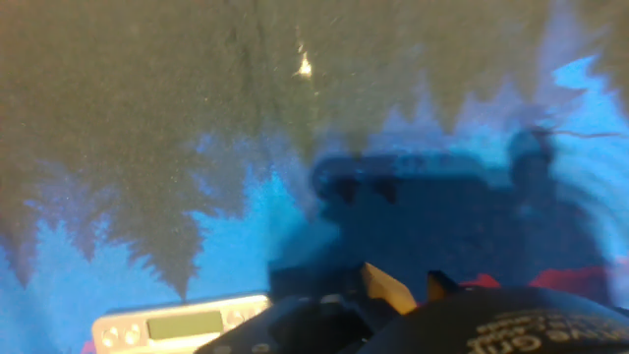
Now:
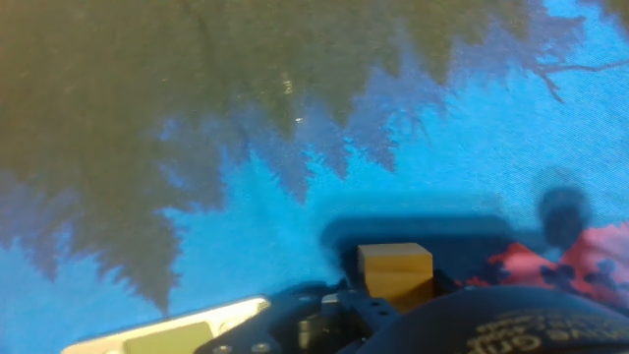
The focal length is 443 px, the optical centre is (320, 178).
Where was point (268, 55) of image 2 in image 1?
[298, 90]
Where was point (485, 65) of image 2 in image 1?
[483, 122]
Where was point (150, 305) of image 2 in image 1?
[171, 290]
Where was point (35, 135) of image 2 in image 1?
[86, 134]
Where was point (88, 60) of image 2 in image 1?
[140, 74]
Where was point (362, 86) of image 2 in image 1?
[376, 127]
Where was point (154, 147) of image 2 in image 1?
[190, 158]
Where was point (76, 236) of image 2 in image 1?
[113, 225]
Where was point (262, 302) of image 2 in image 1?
[265, 301]
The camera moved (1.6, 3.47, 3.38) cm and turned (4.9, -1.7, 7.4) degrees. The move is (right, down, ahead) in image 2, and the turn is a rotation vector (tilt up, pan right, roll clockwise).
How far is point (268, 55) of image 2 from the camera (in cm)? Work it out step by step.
In image 1: (298, 90)
Lens distortion: small
With the camera's turn undone = (298, 90) rotated by (-4.9, 1.7, -7.4) degrees = (303, 131)
Shift in y = 131 - 55 = 76 px
Pixels from centre = 131 - 178 = -47 px
Depth = (focal length · move down - pixels from centre · move ahead) / shift = (443 · 3.47 - (-47) · 3.38) / 76 = (1537.21 - (-158.86)) / 76 = 1696.07 / 76 = 22.3 cm
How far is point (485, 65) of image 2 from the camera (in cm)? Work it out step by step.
In image 1: (483, 122)
Lens distortion: small
With the camera's turn undone = (483, 122) rotated by (-4.9, 1.7, -7.4) degrees = (490, 138)
Shift in y = 138 - 65 = 73 px
Pixels from centre = 138 - 178 = -40 px
Depth = (focal length · move down - pixels from centre · move ahead) / shift = (443 · 3.47 - (-40) · 3.38) / 73 = (1537.21 - (-135.2)) / 73 = 1672.41 / 73 = 22.9 cm
